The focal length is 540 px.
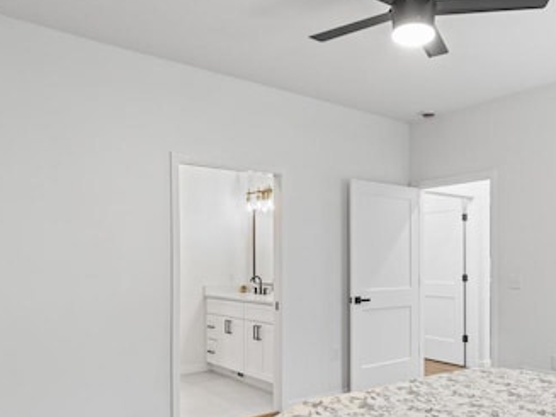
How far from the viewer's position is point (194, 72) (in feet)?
13.5

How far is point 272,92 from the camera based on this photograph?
4.46 metres

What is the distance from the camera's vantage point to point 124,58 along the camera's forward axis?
3.83m

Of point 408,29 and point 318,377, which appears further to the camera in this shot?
point 318,377

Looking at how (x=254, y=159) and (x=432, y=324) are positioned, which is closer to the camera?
(x=254, y=159)

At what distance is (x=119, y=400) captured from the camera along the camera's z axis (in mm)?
3586

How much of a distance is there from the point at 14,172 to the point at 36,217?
0.27 m

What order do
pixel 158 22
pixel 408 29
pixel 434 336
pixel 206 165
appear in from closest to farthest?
pixel 408 29, pixel 158 22, pixel 206 165, pixel 434 336

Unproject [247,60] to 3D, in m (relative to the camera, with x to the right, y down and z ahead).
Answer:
(-0.18, -1.00, 3.90)

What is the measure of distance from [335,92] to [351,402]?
10.2ft

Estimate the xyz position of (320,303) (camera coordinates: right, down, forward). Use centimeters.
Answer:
(37, 81, 451)

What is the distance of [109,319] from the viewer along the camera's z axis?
360 centimetres

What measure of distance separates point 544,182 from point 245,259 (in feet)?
11.7

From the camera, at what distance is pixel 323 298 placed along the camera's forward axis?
453cm

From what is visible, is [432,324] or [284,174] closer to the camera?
[284,174]

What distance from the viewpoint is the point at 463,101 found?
4.47 metres

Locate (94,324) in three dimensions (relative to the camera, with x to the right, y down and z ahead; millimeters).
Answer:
(-1127, 740, 3544)

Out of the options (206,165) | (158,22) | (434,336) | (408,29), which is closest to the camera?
(408,29)

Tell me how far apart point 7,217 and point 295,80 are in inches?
84.2

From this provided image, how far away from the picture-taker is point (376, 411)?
1732 millimetres

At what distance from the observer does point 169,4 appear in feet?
10.3

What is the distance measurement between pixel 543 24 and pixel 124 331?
10.5 ft

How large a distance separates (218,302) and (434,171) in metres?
2.59
